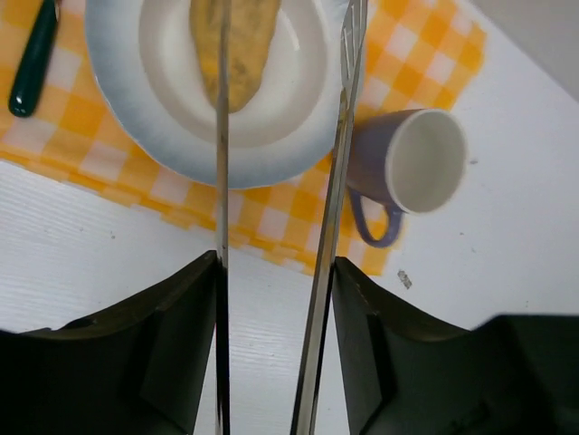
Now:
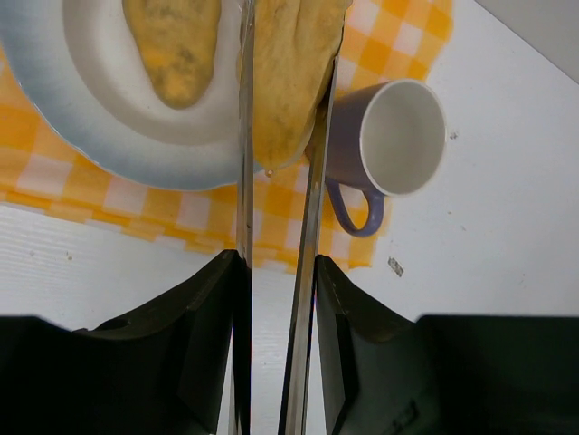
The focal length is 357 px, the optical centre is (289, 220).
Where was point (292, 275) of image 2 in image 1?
[309, 276]
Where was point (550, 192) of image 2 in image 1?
[563, 225]
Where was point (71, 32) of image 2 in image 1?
[143, 39]
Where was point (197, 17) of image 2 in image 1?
[252, 34]
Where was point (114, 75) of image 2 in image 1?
[173, 79]
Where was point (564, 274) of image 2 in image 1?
[570, 306]
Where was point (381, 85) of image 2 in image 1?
[410, 112]
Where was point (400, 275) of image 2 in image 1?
[408, 287]
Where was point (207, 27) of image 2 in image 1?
[260, 44]
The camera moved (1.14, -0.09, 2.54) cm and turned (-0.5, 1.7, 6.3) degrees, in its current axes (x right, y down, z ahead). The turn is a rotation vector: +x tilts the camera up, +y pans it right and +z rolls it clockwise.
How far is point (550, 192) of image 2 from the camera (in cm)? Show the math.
Same point in image 1: (563, 225)
Lens distortion: small
With the camera's turn undone = (563, 225) rotated by (0.5, -1.7, -6.3) degrees = (545, 193)
Disparity in x = 545 − 550 = -5 px, too small to triangulate
Depth by eye ≈ 51.7 cm
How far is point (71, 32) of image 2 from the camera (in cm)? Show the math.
Same point in image 1: (143, 39)
Lens distortion: small
With the camera's turn undone = (143, 39) rotated by (0.5, -1.7, -6.3) degrees = (110, 51)
Disparity in x = 110 − 71 = 39 px
Pixels from centre = 110 − 289 = -179 px
Depth = (focal length × move right − pixels from centre × move ahead) ÷ disparity = (357 × 1.14 − (-179) × 2.54) ÷ 39 = (406.98 − (-454.66)) ÷ 39 = 861.64 ÷ 39 = 22.1 cm
